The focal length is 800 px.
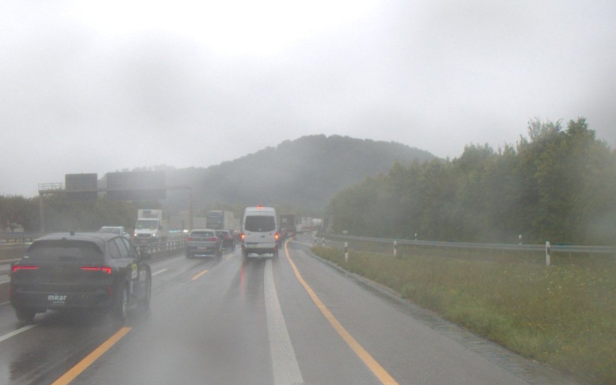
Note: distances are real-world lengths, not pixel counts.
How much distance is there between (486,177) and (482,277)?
3352 centimetres

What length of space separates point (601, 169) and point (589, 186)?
1.21m

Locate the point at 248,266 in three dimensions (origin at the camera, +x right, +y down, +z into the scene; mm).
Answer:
(-3129, 3699, 41751)

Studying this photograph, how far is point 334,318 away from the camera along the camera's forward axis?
47.1 feet

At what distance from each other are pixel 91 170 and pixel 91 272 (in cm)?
147

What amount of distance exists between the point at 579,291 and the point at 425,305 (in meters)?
3.66

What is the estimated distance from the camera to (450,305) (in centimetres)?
1582

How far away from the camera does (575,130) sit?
55154 millimetres

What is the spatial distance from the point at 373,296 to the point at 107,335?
26.8 feet

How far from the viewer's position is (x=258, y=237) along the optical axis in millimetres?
41737

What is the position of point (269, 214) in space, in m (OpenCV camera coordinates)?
(-2.04, 1.12, 41.95)

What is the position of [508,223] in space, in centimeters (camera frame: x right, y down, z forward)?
(1405, 209, 5707)

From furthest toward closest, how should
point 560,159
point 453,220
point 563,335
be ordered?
point 453,220 → point 560,159 → point 563,335

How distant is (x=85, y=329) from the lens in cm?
1191

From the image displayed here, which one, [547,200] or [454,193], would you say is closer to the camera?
[547,200]

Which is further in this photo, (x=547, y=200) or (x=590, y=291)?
(x=547, y=200)

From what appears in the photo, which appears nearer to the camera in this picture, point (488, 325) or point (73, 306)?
point (73, 306)

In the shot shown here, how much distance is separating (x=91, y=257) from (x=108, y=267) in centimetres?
30

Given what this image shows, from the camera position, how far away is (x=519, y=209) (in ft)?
183

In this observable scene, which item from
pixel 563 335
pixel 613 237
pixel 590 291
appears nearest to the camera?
pixel 563 335

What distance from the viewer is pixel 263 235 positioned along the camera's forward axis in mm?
41800

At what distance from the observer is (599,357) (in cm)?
890

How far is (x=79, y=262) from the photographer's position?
12.0 meters
